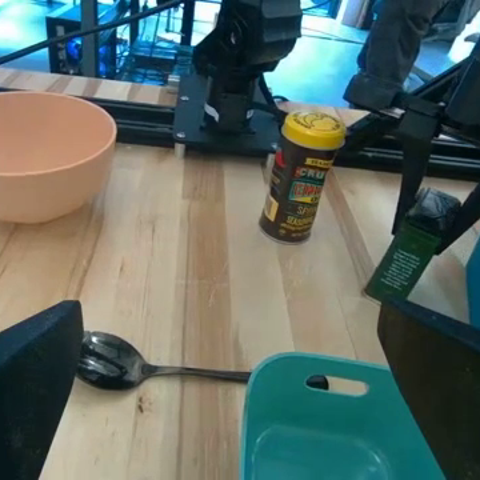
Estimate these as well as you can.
Against the dark green packet, is the container at (322, 434) down or up in the picture?
Down.
Is the dark green packet too wide for a 10 millimetres grip? Answer yes or no.
Yes.
in this photo, which way does the container at (322, 434) have to slide to end up at the dark green packet: right or left?
Right.
